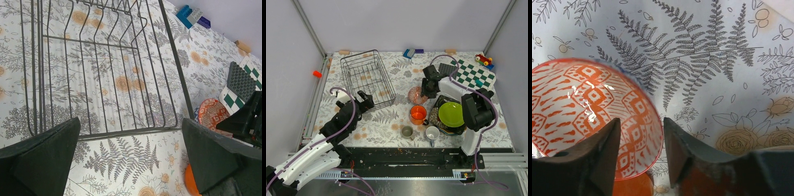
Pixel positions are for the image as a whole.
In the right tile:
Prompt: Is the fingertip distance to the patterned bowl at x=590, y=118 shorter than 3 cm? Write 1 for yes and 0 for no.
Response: 0

